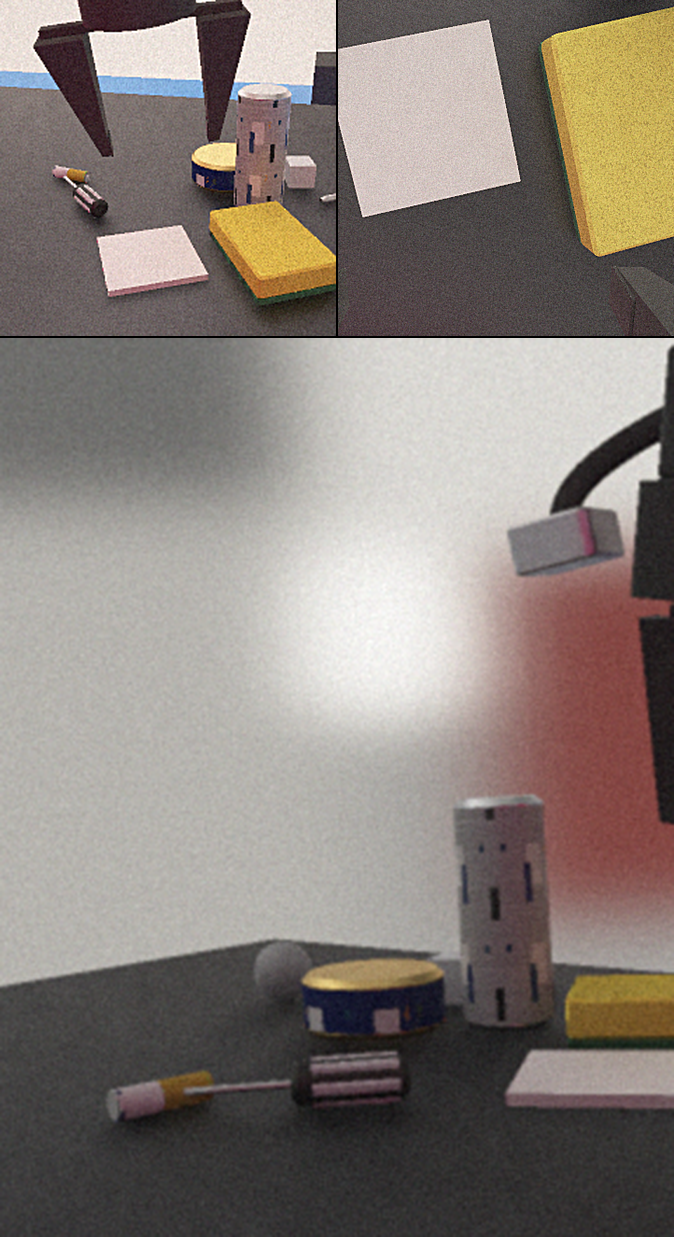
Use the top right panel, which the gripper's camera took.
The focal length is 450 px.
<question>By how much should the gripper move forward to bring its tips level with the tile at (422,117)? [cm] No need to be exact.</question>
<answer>13 cm</answer>
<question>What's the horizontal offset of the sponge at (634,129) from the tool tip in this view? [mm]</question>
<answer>78 mm to the right</answer>
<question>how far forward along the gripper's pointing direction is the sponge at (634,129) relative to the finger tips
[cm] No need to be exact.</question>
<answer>11 cm</answer>
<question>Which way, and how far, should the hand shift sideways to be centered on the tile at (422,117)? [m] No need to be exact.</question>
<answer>0.03 m to the left</answer>
